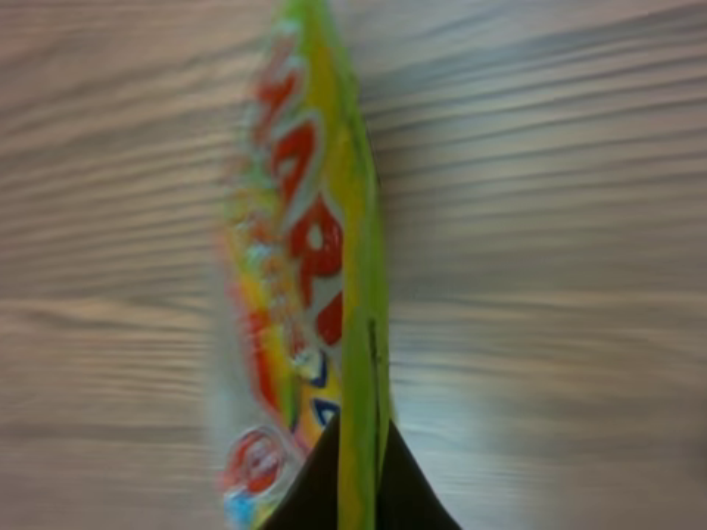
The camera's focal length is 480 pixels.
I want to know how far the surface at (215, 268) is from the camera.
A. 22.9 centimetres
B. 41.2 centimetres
A.
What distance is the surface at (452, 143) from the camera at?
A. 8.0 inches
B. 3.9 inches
A.
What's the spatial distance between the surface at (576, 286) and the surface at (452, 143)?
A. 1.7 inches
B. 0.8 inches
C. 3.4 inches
C.
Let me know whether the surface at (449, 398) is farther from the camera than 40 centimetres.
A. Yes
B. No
B.
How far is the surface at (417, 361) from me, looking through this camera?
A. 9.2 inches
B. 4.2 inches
A.
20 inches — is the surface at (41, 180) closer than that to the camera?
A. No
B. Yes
B.
